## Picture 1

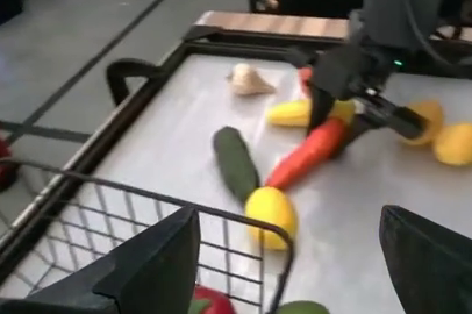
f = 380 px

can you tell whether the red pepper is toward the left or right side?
right

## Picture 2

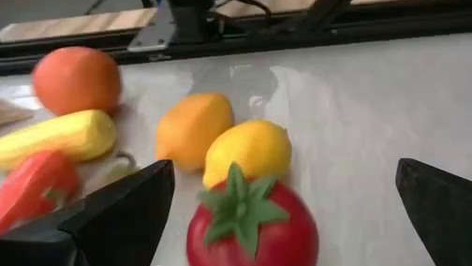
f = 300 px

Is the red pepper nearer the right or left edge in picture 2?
left

